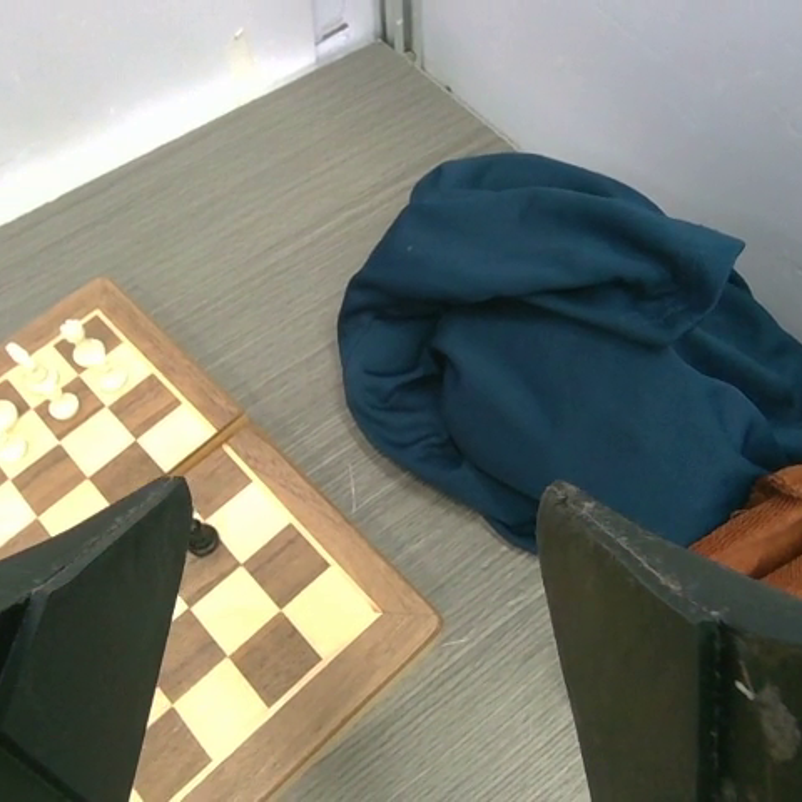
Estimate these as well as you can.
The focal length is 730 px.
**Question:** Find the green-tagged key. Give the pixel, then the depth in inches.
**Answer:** I can't answer that: there isn't a green-tagged key in the photo.

